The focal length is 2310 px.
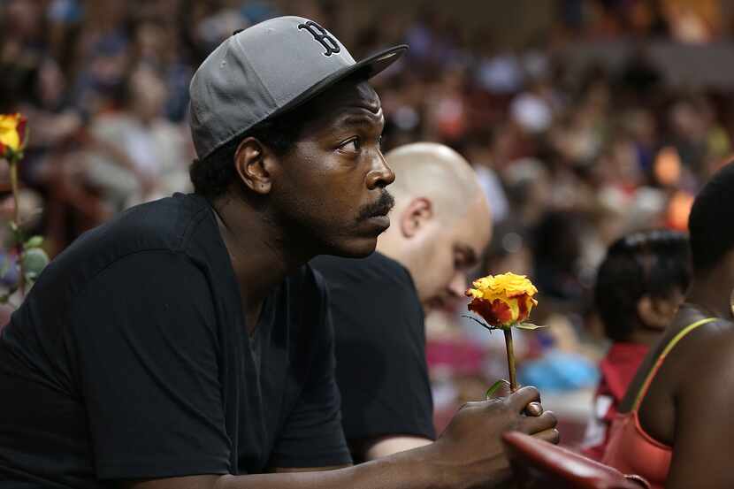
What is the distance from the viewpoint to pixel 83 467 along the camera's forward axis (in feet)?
12.7

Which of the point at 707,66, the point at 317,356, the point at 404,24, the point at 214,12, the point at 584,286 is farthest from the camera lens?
the point at 707,66

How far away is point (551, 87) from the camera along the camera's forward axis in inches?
1078

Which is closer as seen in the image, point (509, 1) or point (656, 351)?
point (656, 351)

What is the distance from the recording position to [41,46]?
15.9m

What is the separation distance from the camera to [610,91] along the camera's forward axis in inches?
1139

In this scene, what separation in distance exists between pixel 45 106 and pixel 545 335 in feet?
10.6

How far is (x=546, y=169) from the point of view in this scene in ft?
73.5

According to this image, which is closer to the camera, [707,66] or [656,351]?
[656,351]

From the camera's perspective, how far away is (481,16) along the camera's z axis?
31.6 metres

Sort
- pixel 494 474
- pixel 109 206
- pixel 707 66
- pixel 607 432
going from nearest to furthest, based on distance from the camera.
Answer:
pixel 494 474, pixel 607 432, pixel 109 206, pixel 707 66

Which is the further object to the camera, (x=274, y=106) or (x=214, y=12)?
(x=214, y=12)

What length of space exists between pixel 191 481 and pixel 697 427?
122cm

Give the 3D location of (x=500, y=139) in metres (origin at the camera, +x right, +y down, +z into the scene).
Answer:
(1.28, -1.00, 22.06)

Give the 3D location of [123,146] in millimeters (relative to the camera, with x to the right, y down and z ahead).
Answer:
(-1541, -621, 14609)

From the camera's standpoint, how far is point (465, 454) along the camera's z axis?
3609 mm

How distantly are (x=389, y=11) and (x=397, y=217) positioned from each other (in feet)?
74.8

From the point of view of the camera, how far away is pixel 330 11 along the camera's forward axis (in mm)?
24359

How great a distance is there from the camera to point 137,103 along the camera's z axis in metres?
15.3

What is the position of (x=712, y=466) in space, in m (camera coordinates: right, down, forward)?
(0.66, 0.42, 4.39)

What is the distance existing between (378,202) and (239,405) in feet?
1.46

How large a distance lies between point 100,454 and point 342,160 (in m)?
0.73

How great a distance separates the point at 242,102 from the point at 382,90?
1765 cm
